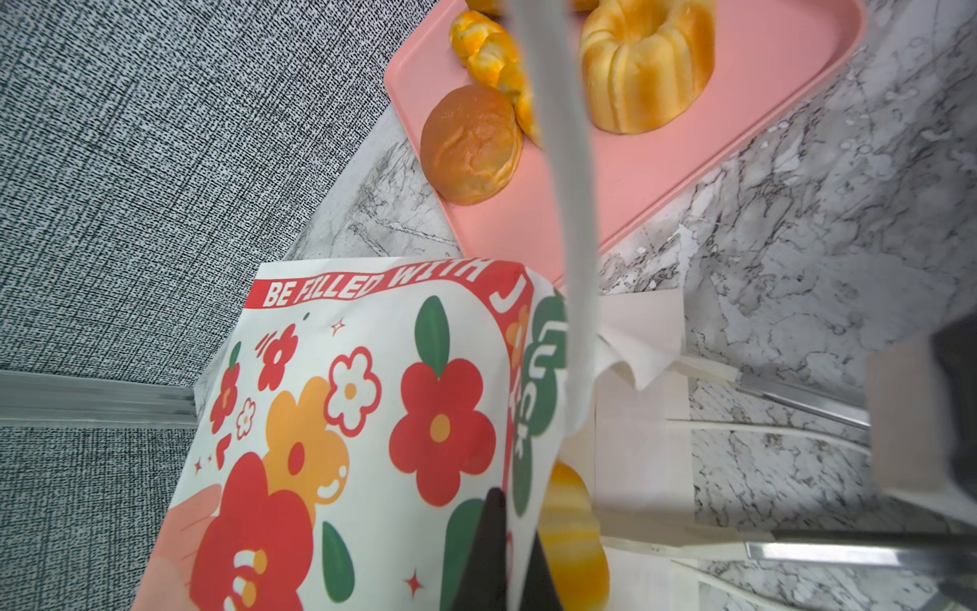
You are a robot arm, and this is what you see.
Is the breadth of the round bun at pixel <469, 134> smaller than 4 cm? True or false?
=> false
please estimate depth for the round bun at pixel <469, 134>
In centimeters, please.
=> 26.3 cm
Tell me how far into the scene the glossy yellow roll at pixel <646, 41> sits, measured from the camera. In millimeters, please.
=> 204 mm
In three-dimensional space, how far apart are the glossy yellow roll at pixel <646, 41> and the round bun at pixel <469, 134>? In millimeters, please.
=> 128 mm
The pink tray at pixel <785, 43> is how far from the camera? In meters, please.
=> 0.210 m
